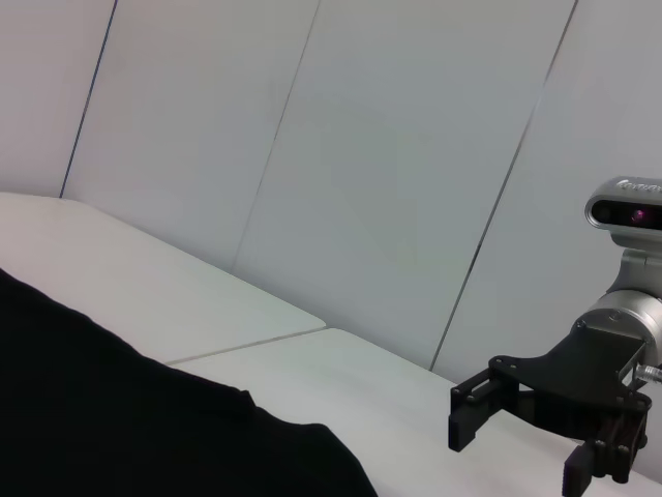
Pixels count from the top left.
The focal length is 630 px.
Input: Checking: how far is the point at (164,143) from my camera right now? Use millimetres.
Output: 1097mm.
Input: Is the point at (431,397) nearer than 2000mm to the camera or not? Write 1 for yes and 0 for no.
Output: 1
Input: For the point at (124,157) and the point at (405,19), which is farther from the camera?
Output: The point at (124,157).
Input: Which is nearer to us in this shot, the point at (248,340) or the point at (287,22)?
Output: The point at (248,340).
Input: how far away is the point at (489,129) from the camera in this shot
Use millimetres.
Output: 873mm.
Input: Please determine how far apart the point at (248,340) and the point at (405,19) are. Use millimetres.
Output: 514mm.
